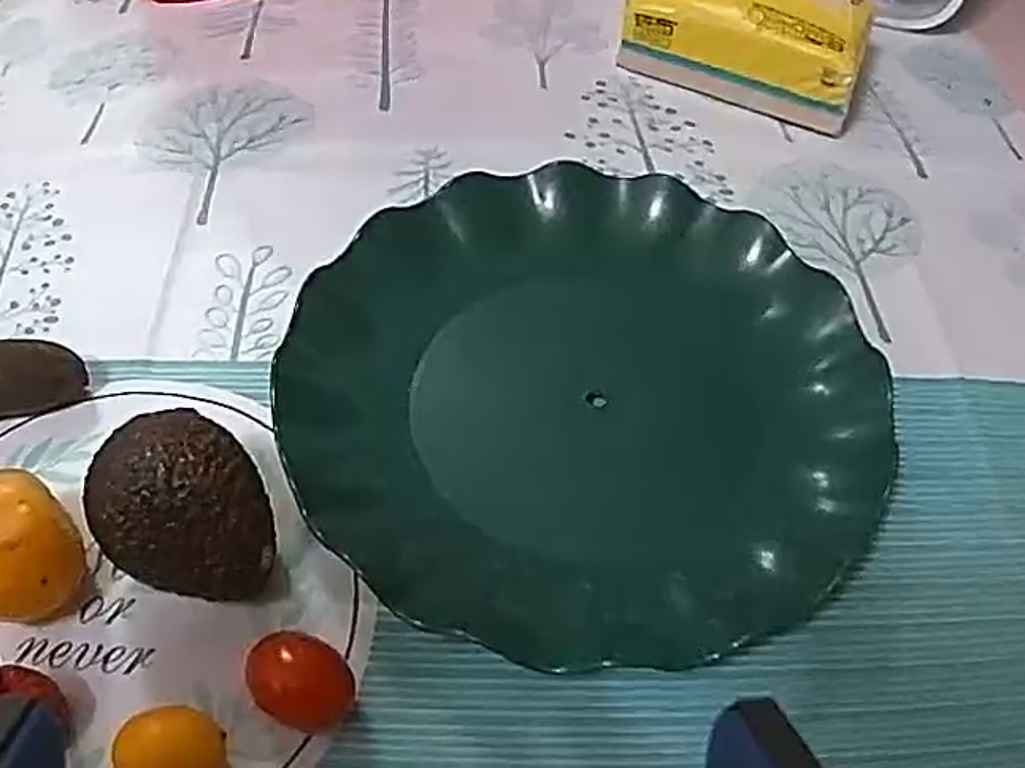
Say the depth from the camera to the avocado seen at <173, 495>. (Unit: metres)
about 0.307 m
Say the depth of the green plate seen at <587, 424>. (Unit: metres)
about 0.366 m
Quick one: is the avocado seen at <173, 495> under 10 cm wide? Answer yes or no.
yes
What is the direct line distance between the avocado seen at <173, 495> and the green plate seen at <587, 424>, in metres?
about 0.159 m
